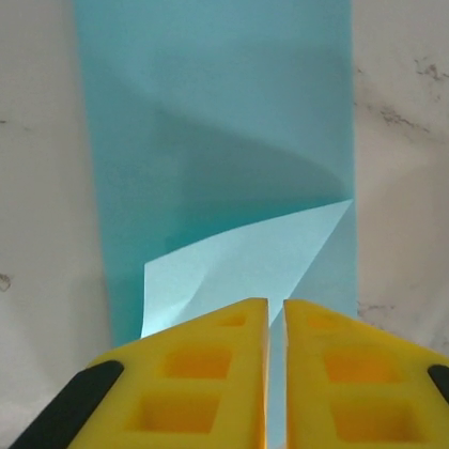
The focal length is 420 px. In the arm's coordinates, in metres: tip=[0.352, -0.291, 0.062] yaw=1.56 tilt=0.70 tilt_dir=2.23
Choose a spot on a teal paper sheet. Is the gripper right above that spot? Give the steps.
Teal paper sheet: at (215, 48)
Spot straight below the gripper: (195, 269)
Gap right in the picture ≈ 0.008 m
Gap up in the picture ≈ 0.071 m
Picture right, in the arm's axes = (cos(yaw), sin(yaw)) = (cos(1.56), sin(1.56)) = (0.011, 1.000)
Picture up, in the arm's axes = (-sin(yaw), cos(yaw)) = (-1.000, 0.011)
Move = gap right × picture right + gap up × picture up = 0.008 × (0.011, 1.000) + 0.071 × (-1.000, 0.011) = (-0.071, 0.009) m
Target = tip + move = (0.352, -0.291) + (-0.071, 0.009) = (0.281, -0.282) m
Length of the move = √((-0.071)² + 0.009²) = 0.072 m
Lined up (within 0.02 m)? 0.072 ≥ 0.02, so no
